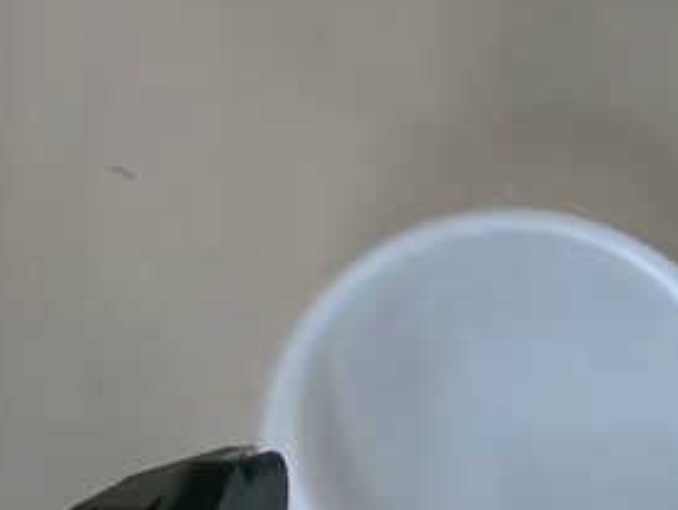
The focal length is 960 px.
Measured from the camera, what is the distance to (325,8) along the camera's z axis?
0.416 ft

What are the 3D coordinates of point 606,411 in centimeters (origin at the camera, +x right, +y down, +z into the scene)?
(3.5, 2.0, 12.1)

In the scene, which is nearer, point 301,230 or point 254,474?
point 254,474

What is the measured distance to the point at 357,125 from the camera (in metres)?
0.127

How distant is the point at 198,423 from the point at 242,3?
0.056m

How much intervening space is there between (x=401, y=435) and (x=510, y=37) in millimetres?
54

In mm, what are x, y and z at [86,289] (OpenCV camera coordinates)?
(-34, 5, 140)

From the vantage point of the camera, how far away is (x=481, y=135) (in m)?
0.123

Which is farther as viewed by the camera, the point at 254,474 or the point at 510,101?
the point at 510,101

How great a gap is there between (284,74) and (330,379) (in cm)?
4.0

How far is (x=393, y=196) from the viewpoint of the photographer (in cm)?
12.6

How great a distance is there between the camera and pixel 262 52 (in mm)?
130

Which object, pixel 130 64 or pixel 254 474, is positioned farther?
pixel 130 64

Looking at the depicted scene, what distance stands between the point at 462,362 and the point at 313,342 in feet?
0.067

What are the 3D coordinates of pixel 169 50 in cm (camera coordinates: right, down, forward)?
(-2.1, -2.6, 13.3)

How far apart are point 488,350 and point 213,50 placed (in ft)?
0.173

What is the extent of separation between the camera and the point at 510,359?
12.4 centimetres

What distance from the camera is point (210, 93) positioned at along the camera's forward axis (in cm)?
13.2

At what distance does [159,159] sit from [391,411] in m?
0.045

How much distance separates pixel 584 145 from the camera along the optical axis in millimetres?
120

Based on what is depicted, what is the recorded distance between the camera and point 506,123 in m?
0.122
